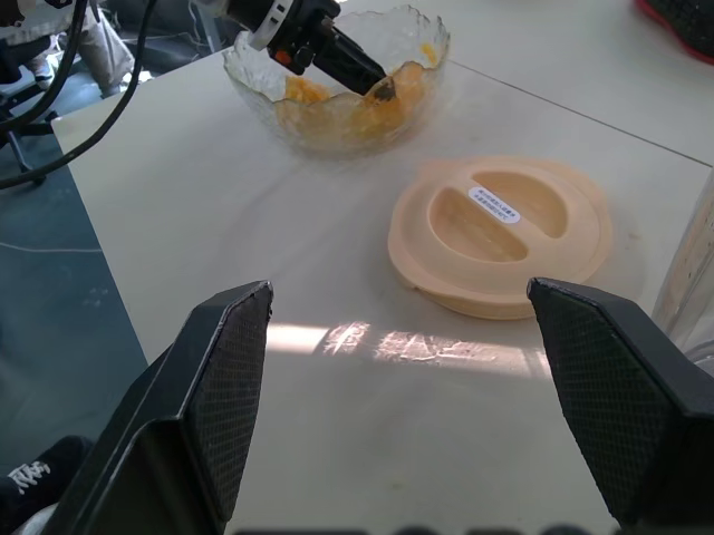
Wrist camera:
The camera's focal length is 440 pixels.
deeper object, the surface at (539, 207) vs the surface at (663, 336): surface at (539, 207)
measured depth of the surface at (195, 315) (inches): 3.0
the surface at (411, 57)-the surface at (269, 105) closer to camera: surface at (269, 105)
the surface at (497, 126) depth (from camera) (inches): 14.9
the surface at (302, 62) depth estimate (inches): 13.1
